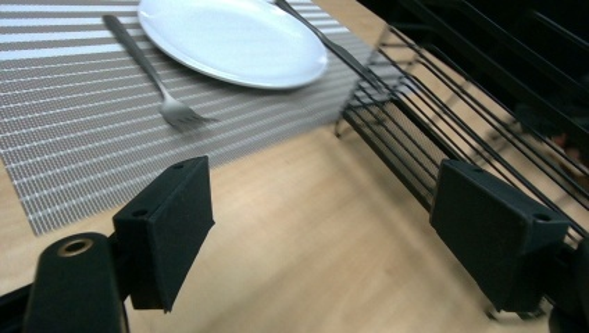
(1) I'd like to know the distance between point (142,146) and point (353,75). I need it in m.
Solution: I'd say 0.271m.
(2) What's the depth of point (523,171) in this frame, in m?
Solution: It's roughly 0.370m from the lens.
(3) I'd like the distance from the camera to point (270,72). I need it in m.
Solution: 0.314m from the camera.
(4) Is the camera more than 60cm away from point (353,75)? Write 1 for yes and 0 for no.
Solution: 0
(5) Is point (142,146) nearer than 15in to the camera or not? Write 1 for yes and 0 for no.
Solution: 1
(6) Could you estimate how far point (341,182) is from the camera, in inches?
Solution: Estimated at 9.9in.
